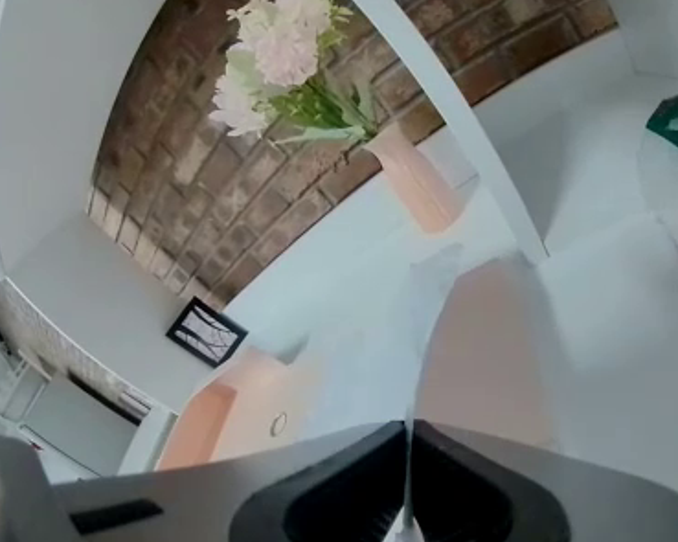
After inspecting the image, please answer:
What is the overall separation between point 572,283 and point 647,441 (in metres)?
0.10

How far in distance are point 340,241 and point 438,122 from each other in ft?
0.82

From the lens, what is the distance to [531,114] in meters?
0.28

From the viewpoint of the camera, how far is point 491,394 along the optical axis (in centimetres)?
13.8

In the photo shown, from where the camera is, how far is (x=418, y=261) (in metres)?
0.31

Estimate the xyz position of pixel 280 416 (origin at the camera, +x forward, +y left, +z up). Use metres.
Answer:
(0.305, 0.074, -0.165)

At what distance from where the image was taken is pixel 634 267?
0.11m

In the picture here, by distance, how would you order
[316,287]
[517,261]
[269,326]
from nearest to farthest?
[517,261] < [316,287] < [269,326]

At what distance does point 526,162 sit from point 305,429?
1.189 ft

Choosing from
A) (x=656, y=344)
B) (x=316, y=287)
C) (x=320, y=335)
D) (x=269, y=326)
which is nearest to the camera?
(x=656, y=344)

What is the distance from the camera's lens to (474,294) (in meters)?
0.20

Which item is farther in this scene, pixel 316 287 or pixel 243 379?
pixel 316 287

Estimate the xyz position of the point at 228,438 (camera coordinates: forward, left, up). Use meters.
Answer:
(0.371, 0.171, -0.238)

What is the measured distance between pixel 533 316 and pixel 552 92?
1.039ft

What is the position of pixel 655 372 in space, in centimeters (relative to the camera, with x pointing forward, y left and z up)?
(7.2, -14.4, -4.7)

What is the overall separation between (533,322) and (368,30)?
1.450 feet

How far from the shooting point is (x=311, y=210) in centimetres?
54.6

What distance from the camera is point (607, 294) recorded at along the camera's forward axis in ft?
0.37

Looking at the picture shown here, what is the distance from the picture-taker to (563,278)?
145 millimetres

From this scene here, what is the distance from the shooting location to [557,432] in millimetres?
95

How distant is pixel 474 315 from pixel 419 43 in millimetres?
178

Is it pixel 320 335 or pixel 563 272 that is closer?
pixel 563 272

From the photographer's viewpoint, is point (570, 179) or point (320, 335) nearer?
point (570, 179)
